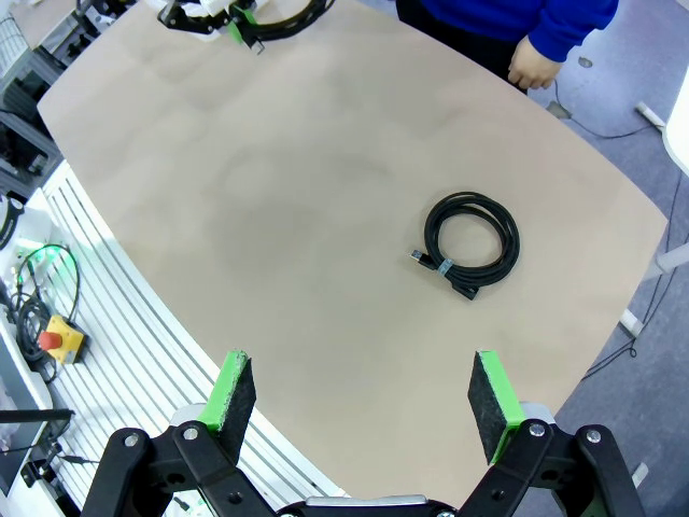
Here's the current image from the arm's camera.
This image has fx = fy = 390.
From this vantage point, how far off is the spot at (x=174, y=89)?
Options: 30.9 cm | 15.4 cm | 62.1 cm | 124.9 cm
62.1 cm
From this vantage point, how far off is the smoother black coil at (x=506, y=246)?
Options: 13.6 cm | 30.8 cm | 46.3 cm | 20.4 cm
46.3 cm
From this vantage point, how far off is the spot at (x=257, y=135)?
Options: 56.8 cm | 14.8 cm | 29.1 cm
56.8 cm
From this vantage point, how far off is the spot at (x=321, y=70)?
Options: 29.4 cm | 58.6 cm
58.6 cm
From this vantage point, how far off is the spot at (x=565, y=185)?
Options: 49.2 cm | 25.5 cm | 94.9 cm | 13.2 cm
49.2 cm
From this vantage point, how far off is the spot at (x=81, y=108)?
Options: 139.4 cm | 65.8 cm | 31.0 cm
65.8 cm
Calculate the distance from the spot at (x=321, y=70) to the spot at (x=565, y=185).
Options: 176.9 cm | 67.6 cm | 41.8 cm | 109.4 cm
41.8 cm
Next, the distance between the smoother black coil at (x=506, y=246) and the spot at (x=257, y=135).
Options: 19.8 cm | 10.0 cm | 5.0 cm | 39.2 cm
39.2 cm
